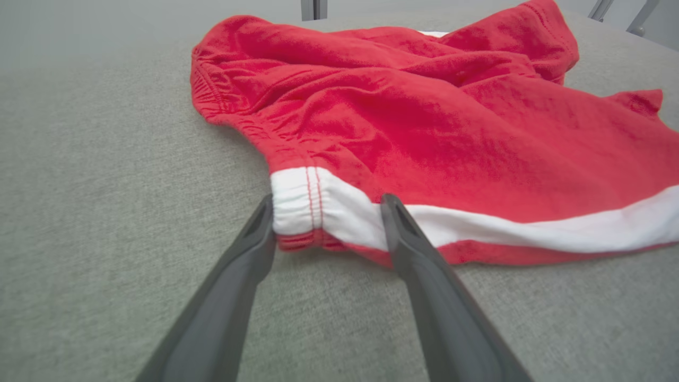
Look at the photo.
[request] Along the viewing direction, how far away is the spot at (366, 276)?
1) 237 mm 2) 115 mm
[reply] 2)
[request] Need the farther of the spot at (534, 149) and the spot at (293, 220) from the camera.
1) the spot at (293, 220) 2) the spot at (534, 149)
[reply] 2)
[request] From where the camera stands, is the spot at (60, 362) or the spot at (160, 184) closer?
1) the spot at (60, 362) 2) the spot at (160, 184)
[reply] 1)
[request] is the spot at (496, 261) closer than 200 mm to the camera
1) No 2) Yes
[reply] 2)
[request] depth from camera for the spot at (459, 118)
1) 240 mm 2) 135 mm 3) 425 mm
[reply] 2)
